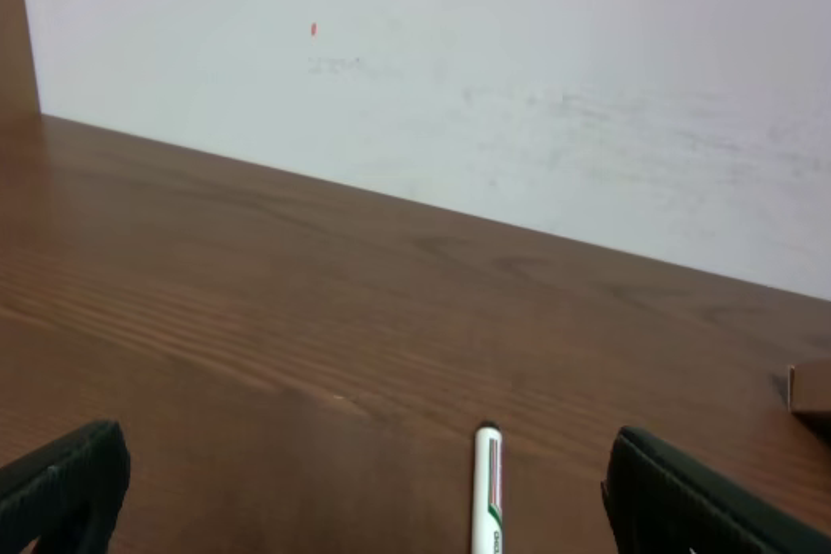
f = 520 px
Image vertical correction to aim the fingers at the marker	down
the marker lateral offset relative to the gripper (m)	right by 0.063
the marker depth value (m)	0.256
